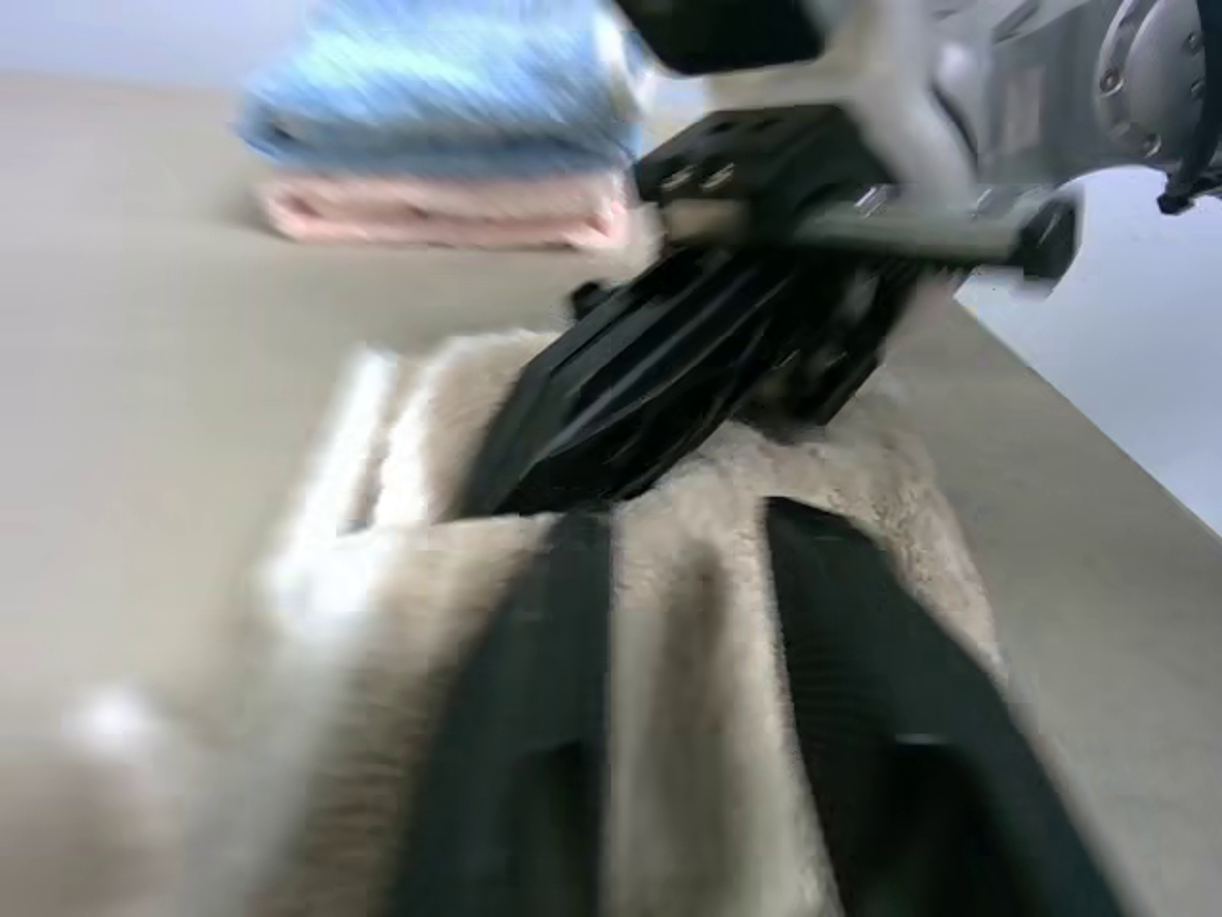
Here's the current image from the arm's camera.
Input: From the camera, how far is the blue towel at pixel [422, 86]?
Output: Approximately 0.277 meters.
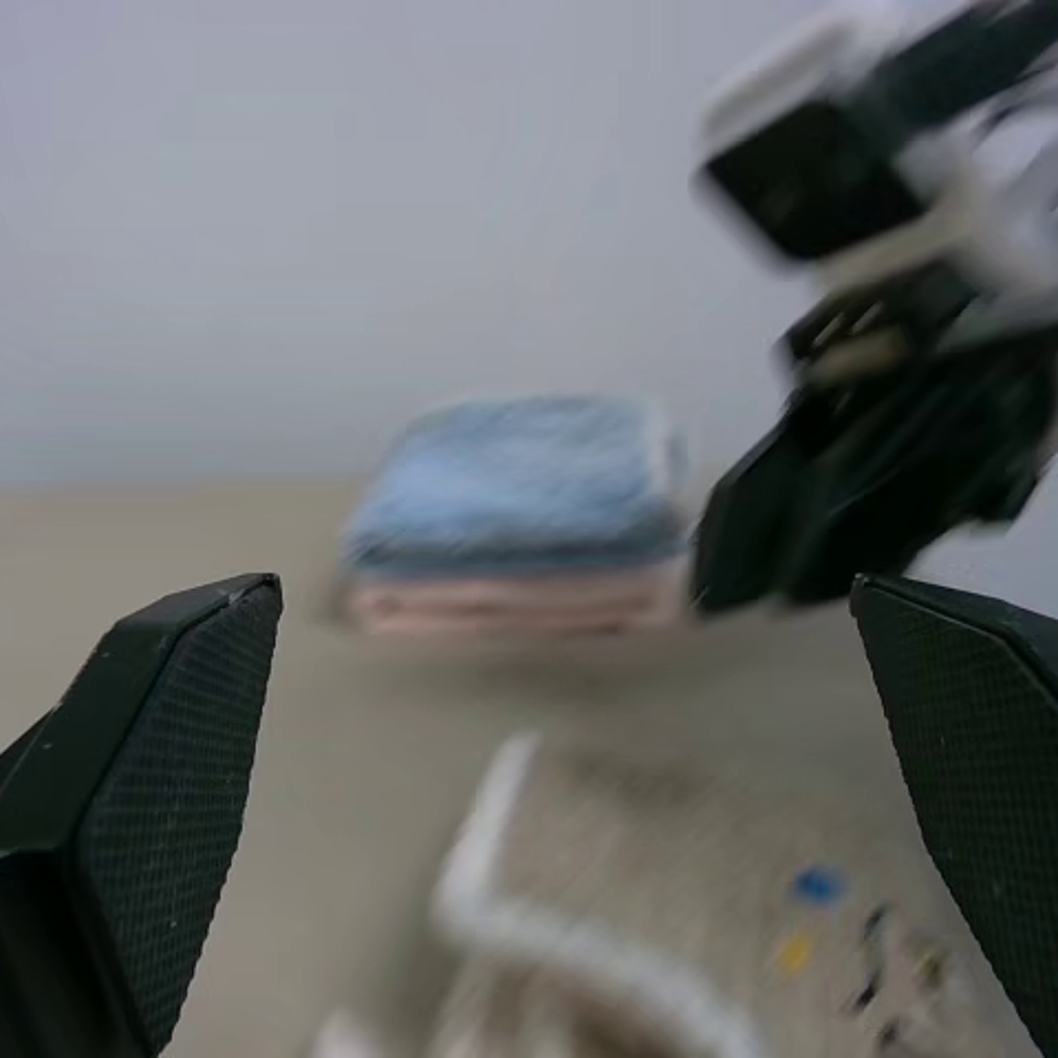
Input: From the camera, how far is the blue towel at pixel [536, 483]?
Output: Approximately 0.378 meters.
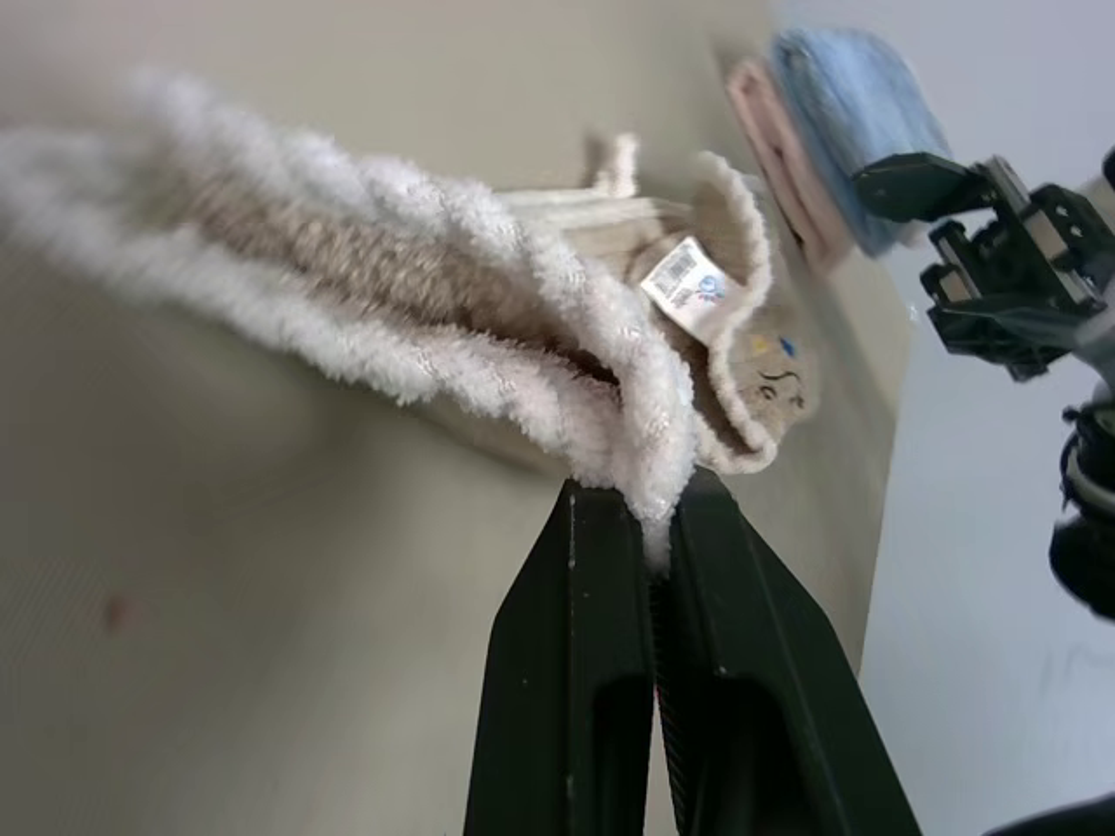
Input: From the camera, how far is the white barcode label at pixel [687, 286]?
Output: Approximately 0.252 meters.
